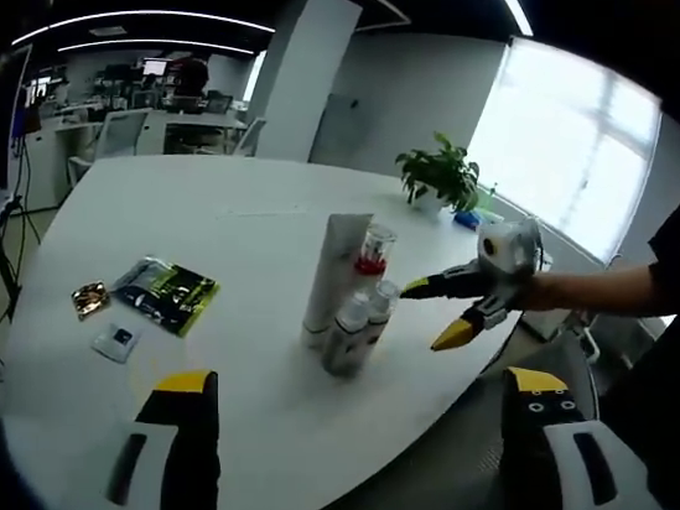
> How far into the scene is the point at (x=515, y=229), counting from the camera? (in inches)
Looks like 10.3 inches.
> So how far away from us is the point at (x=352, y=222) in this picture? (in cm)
Around 25.9 centimeters.
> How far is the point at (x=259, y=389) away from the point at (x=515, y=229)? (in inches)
Roughly 13.9 inches.
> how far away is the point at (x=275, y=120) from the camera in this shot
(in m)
It's 2.706 meters away.
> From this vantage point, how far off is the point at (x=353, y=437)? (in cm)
Roughly 23.4 centimeters.
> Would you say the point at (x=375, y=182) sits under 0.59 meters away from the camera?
no
